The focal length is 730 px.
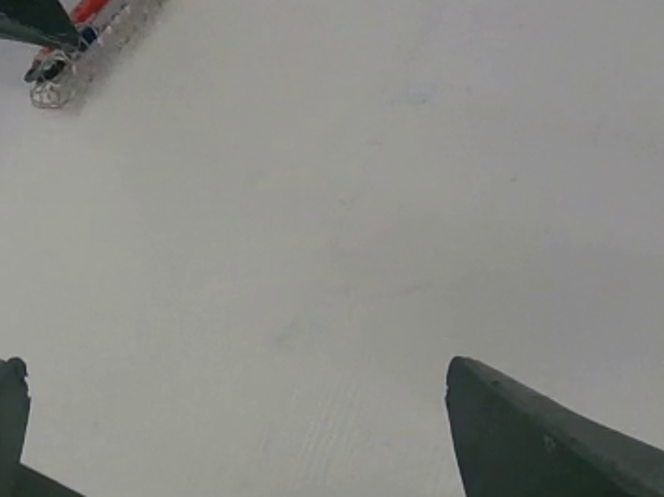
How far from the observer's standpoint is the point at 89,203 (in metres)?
0.516

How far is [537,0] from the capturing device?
463 millimetres

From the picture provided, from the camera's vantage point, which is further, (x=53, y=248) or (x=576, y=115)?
(x=53, y=248)

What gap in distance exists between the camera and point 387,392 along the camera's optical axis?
405 mm

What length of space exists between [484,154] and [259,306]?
0.159 metres

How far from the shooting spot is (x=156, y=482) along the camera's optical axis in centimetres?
42.6

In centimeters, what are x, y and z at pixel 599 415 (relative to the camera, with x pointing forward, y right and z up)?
(37.0, 12.9, -8.2)

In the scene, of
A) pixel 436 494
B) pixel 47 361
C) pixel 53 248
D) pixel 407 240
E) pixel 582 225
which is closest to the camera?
pixel 436 494

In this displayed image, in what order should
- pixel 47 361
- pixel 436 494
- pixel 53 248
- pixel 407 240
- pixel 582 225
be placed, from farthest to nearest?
pixel 53 248 → pixel 47 361 → pixel 407 240 → pixel 582 225 → pixel 436 494

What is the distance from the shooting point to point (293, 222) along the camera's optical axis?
0.460 metres

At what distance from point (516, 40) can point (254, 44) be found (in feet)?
0.578

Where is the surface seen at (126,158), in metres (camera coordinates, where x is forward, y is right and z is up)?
(0.520, -0.149, 0.065)

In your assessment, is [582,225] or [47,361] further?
[47,361]

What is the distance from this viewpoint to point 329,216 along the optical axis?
45.4 centimetres

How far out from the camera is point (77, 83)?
552mm

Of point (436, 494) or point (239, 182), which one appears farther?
point (239, 182)

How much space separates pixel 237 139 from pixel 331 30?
9.6 centimetres

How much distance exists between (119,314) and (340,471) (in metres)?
0.184

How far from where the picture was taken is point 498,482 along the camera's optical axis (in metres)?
0.123

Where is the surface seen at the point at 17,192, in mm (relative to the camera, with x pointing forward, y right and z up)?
(542, -242, 44)

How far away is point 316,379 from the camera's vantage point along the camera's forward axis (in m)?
0.420

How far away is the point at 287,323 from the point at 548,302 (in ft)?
0.477

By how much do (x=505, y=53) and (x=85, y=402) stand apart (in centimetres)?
34.1
